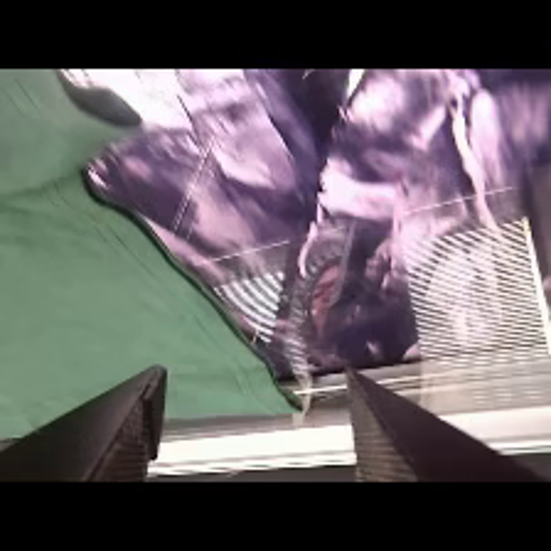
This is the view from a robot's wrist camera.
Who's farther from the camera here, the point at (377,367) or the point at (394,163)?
point at (377,367)
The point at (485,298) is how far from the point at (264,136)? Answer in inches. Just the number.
4.9
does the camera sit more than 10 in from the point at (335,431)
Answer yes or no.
yes
